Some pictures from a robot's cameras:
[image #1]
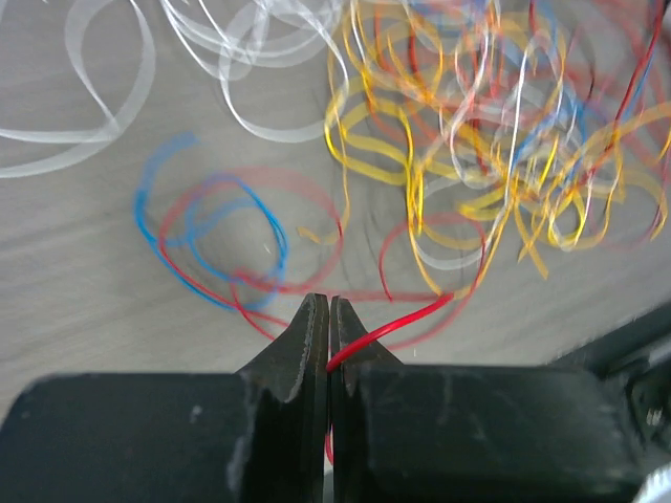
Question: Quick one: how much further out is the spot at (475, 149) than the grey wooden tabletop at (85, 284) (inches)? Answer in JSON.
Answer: {"value_in": 3.2}

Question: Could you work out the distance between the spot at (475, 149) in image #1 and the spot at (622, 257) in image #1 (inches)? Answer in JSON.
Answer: {"value_in": 7.5}

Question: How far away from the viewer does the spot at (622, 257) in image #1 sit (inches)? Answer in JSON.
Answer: {"value_in": 15.5}

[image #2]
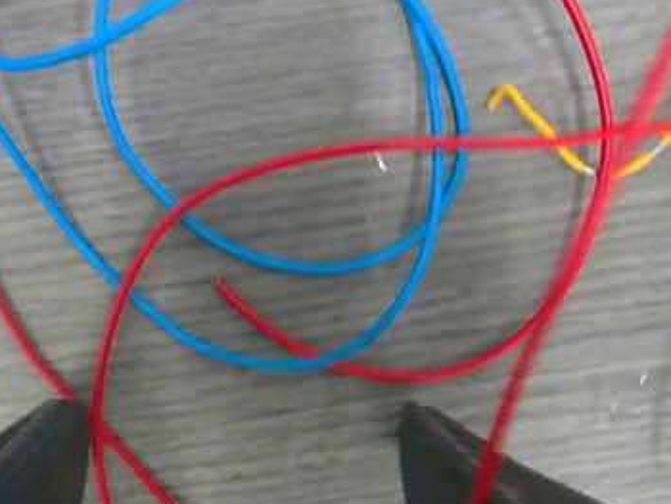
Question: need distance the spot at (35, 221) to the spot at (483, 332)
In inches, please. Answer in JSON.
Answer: {"value_in": 3.6}

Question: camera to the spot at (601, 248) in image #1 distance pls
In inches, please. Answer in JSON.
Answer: {"value_in": 15.3}

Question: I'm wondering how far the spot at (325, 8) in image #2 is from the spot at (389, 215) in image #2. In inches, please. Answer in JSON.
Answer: {"value_in": 1.6}

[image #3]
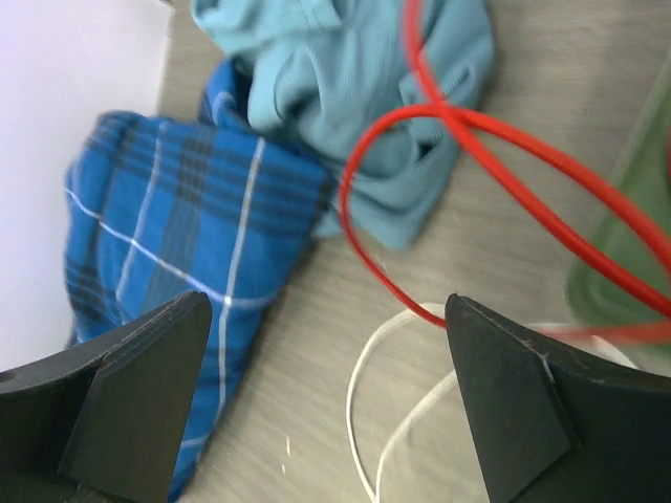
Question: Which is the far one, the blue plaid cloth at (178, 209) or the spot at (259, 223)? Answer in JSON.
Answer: {"value": "blue plaid cloth at (178, 209)"}

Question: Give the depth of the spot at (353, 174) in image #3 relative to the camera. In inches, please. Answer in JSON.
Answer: {"value_in": 9.0}

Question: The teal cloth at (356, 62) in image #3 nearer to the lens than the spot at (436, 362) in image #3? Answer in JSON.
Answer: {"value": true}

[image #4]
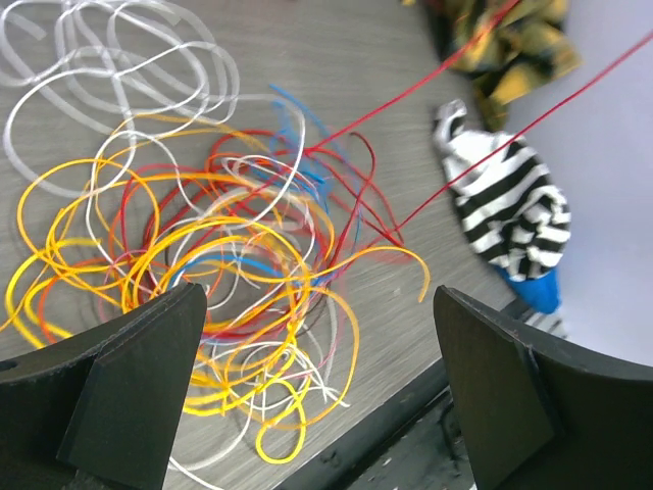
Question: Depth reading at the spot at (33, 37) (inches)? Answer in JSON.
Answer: {"value_in": 10.4}

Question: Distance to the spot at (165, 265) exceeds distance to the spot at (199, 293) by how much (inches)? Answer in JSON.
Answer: {"value_in": 5.7}

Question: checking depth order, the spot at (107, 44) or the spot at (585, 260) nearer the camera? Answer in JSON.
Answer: {"value": "spot at (107, 44)"}

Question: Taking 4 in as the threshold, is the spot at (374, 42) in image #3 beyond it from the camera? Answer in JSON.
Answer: {"value": true}

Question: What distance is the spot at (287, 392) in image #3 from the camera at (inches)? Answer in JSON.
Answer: {"value_in": 11.3}

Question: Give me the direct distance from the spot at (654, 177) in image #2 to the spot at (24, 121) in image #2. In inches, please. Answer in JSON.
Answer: {"value_in": 4.8}

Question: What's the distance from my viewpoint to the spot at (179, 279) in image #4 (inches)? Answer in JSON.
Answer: {"value_in": 11.5}

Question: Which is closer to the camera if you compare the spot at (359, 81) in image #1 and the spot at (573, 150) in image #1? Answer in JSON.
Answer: {"value": "spot at (359, 81) in image #1"}

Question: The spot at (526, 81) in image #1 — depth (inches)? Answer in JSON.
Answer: {"value_in": 14.4}

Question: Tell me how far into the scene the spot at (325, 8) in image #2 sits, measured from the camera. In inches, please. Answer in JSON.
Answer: {"value_in": 5.6}

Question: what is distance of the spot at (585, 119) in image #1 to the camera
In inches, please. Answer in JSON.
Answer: {"value_in": 15.1}

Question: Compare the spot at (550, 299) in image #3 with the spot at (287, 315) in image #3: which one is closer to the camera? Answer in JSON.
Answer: {"value": "spot at (550, 299) in image #3"}

